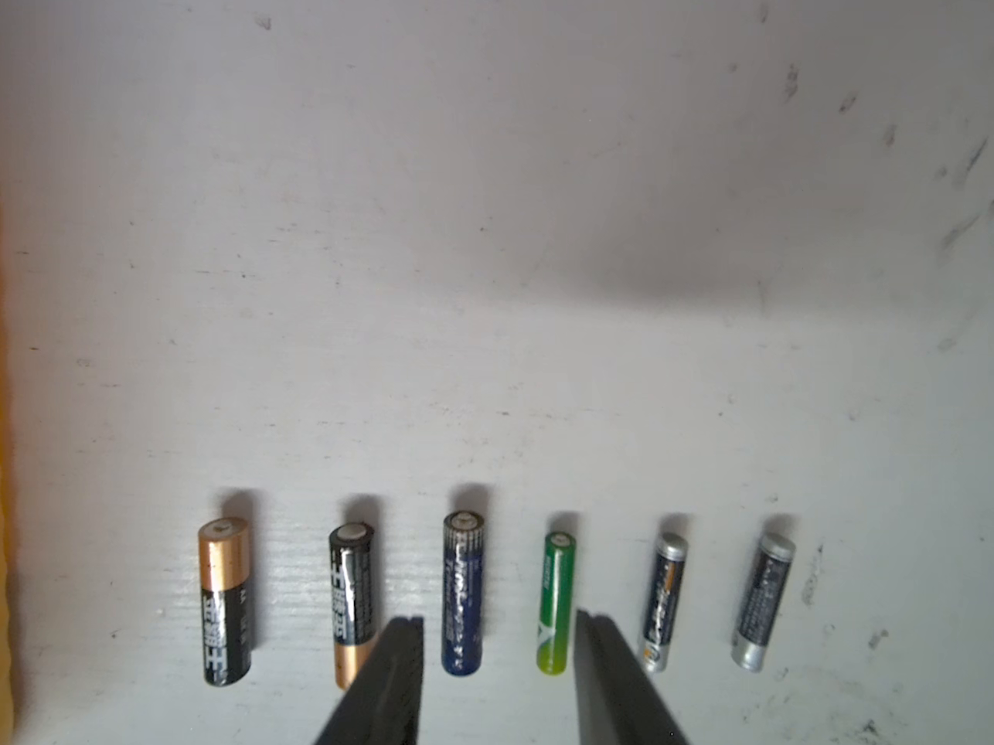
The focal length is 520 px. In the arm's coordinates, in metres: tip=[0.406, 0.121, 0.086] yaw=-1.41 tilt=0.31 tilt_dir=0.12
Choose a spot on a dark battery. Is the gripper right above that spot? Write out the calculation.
Dark battery: at (464, 522)
Spot straight below the gripper: (491, 480)
Error right in the picture ≈ -0.008 m
Error up in the picture ≈ -0.010 m
Picture right, in the arm's axes = (cos(yaw), sin(yaw)) = (cos(-1.41), sin(-1.41)) = (0.160, -0.987)
Picture up, in the arm's axes = (-sin(yaw), cos(yaw)) = (0.987, 0.160)
Move = error right × picture right + error up × picture up = -0.008 × (0.160, -0.987) + (-0.010) × (0.987, 0.160) = (-0.011, 0.006) m
New position = tip + move = (0.406, 0.121) + (-0.011, 0.006) = (0.395, 0.127) m
Length of the move = √((-0.011)² + 0.006²) = 0.013 m
Lined up (within 0.02 m)? 0.013 < 0.02, so yes
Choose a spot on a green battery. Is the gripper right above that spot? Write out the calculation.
Green battery: at (557, 593)
Spot straight below the gripper: (491, 480)
Error right in the picture ≈ 0.022 m
Error up in the picture ≈ -0.032 m
Picture right, in the arm's axes = (cos(yaw), sin(yaw)) = (cos(-1.41), sin(-1.41)) = (0.160, -0.987)
Picture up, in the arm's axes = (-sin(yaw), cos(yaw)) = (0.987, 0.160)
Move = error right × picture right + error up × picture up = 0.022 × (0.160, -0.987) + (-0.032) × (0.987, 0.160) = (-0.028, -0.027) m
New position = tip + move = (0.406, 0.121) + (-0.028, -0.027) = (0.378, 0.094) m
Length of the move = √((-0.028)² + (-0.027)²) = 0.039 m
Lined up (within 0.02 m)? 0.039 ≥ 0.02, so no
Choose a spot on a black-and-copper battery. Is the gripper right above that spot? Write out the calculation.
Black-and-copper battery: at (227, 532)
Spot straight below the gripper: (491, 480)
Error right in the picture ≈ -0.080 m
Error up in the picture ≈ -0.012 m
Picture right, in the arm's axes = (cos(yaw), sin(yaw)) = (cos(-1.41), sin(-1.41)) = (0.160, -0.987)
Picture up, in the arm's axes = (-sin(yaw), cos(yaw)) = (0.987, 0.160)
Move = error right × picture right + error up × picture up = -0.080 × (0.160, -0.987) + (-0.012) × (0.987, 0.160) = (-0.025, 0.077) m
New position = tip + move = (0.406, 0.121) + (-0.025, 0.077) = (0.381, 0.198) m
Length of the move = √((-0.025)² + 0.077²) = 0.081 m
Lined up (within 0.02 m)? 0.081 ≥ 0.02, so no
